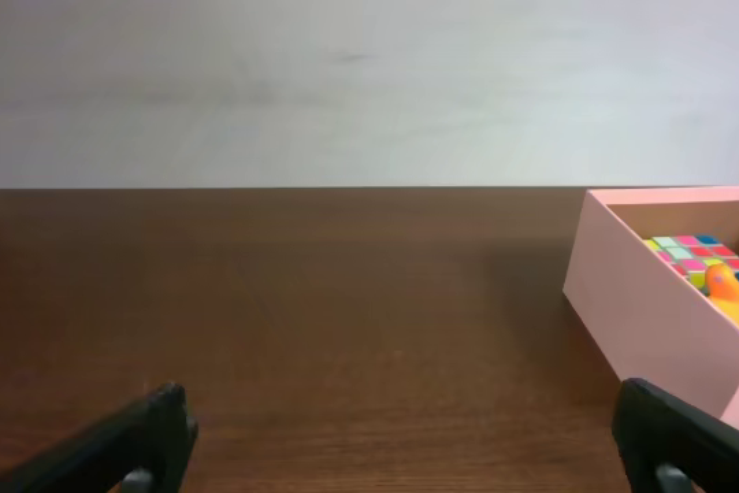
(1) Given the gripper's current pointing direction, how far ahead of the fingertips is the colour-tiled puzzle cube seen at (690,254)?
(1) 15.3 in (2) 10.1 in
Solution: 2
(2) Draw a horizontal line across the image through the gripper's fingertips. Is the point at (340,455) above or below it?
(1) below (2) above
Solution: 1
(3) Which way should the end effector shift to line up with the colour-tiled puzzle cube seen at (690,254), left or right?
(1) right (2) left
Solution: 1
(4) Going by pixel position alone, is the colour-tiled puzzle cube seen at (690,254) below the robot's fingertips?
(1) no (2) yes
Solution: 1
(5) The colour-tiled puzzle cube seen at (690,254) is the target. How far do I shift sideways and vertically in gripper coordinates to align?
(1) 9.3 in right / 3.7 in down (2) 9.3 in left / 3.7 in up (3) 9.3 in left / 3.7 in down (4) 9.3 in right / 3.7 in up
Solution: 1
